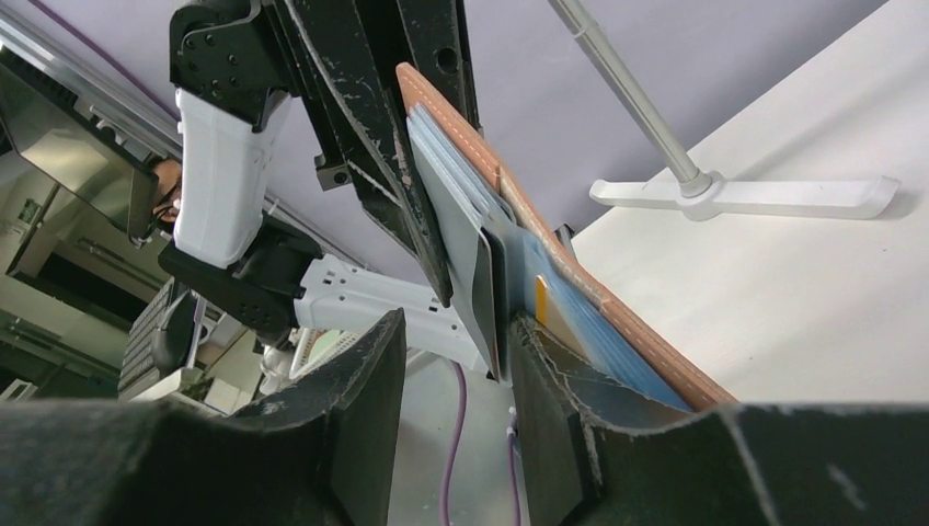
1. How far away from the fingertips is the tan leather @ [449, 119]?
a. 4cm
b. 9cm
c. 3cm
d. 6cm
d
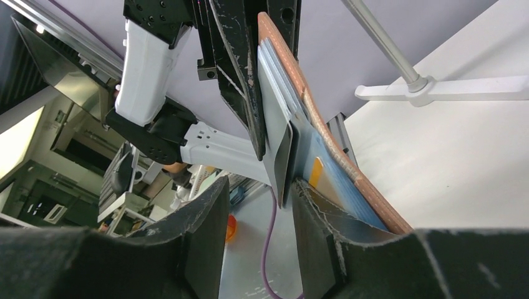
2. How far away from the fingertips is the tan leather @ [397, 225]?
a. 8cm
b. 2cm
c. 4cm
a
